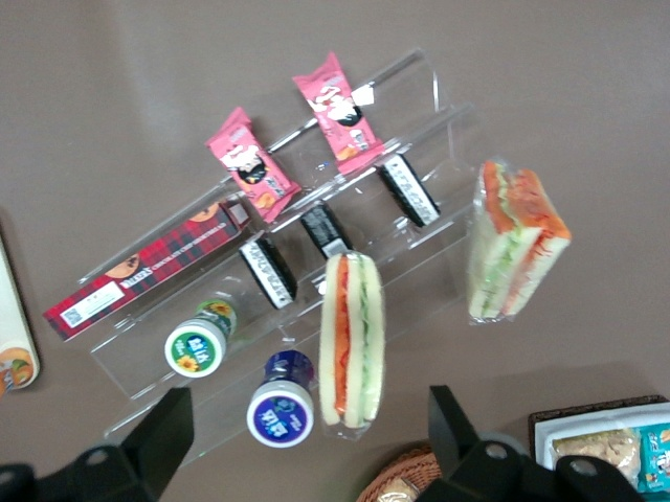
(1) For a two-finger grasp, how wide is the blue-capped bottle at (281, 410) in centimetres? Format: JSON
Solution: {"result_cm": 5.0}
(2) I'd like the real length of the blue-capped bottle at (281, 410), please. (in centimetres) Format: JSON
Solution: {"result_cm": 9.1}
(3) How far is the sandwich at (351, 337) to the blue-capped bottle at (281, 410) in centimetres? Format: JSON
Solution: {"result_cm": 8.4}
